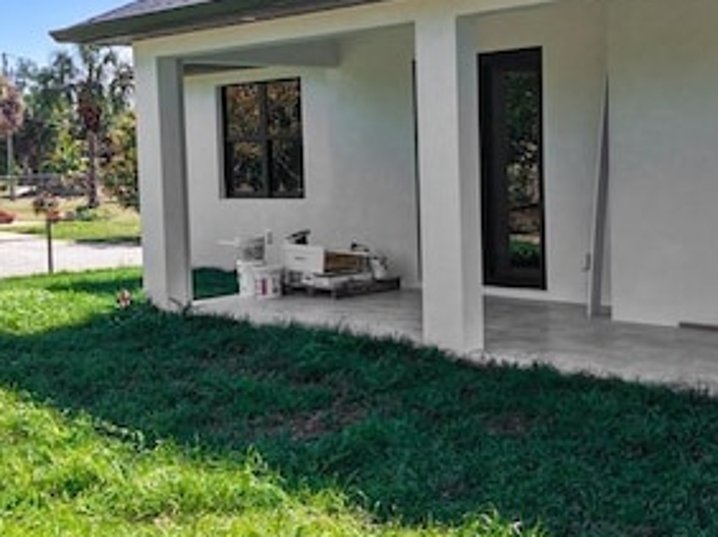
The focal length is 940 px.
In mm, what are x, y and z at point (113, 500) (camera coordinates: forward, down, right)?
(4947, 1122, -1202)

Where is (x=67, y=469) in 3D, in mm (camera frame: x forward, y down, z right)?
(5363, 1052, -1549)

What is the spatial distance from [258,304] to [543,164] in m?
3.27

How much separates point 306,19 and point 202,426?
12.4ft

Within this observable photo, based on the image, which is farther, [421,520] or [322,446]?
[322,446]

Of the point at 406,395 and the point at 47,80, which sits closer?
the point at 406,395

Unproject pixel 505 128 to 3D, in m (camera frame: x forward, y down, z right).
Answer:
(9.64, -1.47, 1.54)

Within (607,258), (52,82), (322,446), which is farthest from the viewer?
(52,82)

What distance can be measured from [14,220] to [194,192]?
651 inches

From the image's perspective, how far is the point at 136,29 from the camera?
942 cm

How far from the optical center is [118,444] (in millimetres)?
5864

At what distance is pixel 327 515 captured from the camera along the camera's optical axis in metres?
4.60

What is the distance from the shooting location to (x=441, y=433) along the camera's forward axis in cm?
561

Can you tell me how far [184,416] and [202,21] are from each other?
4.13 m

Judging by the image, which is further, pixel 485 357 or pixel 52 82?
pixel 52 82

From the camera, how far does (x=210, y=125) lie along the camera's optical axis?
547 inches

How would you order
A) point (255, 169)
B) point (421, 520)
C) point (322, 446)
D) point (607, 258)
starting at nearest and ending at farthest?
point (421, 520) → point (322, 446) → point (607, 258) → point (255, 169)

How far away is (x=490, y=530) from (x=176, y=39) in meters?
6.79

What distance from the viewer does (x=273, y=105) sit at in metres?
12.8

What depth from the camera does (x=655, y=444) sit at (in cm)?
514

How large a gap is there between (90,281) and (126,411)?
23.9 feet

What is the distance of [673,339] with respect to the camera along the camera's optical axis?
7.35 metres

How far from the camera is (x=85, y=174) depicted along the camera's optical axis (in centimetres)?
3617
